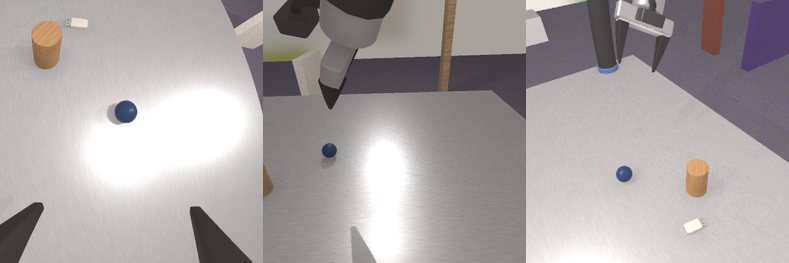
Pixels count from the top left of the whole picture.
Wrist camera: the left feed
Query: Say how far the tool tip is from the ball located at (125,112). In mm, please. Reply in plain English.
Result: The distance separating the ball located at (125,112) from the fingertips is 235 mm.
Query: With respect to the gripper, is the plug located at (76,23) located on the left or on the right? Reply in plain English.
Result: Relative to the gripper, the plug located at (76,23) is on the left.
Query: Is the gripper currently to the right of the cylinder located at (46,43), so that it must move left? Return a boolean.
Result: true
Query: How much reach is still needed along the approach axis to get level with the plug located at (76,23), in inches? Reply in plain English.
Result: For the fingertips to be even with the plug located at (76,23), the arm must advance 11.7 in.
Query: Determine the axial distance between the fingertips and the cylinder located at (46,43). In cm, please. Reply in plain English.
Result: To be level with the cylinder located at (46,43), the gripper must still advance 18.1 cm.
